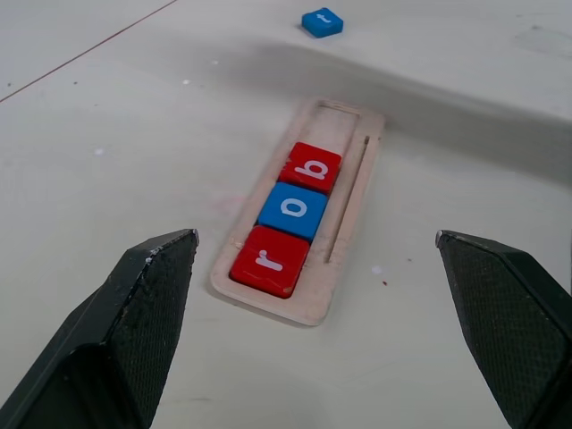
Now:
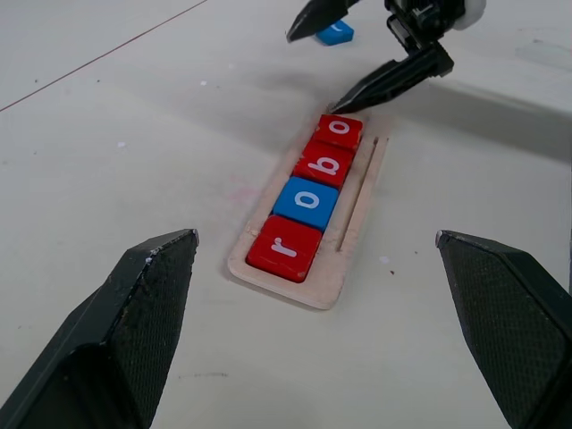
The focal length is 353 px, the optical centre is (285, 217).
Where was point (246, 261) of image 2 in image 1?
[229, 276]
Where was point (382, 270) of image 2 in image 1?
[375, 281]
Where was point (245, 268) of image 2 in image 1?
[228, 284]
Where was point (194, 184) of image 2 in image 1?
[175, 193]
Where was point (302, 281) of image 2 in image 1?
[289, 296]
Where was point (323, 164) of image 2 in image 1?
[310, 167]
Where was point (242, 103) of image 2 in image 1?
[227, 103]
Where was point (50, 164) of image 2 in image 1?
[24, 176]
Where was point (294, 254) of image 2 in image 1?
[280, 267]
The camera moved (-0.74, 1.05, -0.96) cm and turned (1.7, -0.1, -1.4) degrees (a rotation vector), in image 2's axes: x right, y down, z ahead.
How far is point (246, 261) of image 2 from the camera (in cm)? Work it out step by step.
In image 1: (229, 276)
Lens distortion: small
With the camera's turn undone = (229, 276) rotated by (-1.7, 0.1, 1.4) degrees = (228, 285)
Parallax in y = 285 - 261 = 24 px
Pixels from centre = 285 - 217 = 68 px
Depth = (focal length · move down - pixels from centre · move ahead) / parallax = (353 · 1.05 - 68 · (-0.96)) / 24 = (370.65 - (-65.28)) / 24 = 435.93 / 24 = 18.2 cm
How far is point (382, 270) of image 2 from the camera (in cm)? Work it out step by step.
In image 1: (375, 281)
Lens distortion: small
With the camera's turn undone = (375, 281) rotated by (-1.7, 0.1, 1.4) degrees = (374, 294)
Parallax in y = 294 - 270 = 24 px
Pixels from centre = 294 - 217 = 77 px
Depth = (focal length · move down - pixels from centre · move ahead) / parallax = (353 · 1.05 - 77 · (-0.96)) / 24 = (370.65 - (-73.92)) / 24 = 444.57 / 24 = 18.5 cm
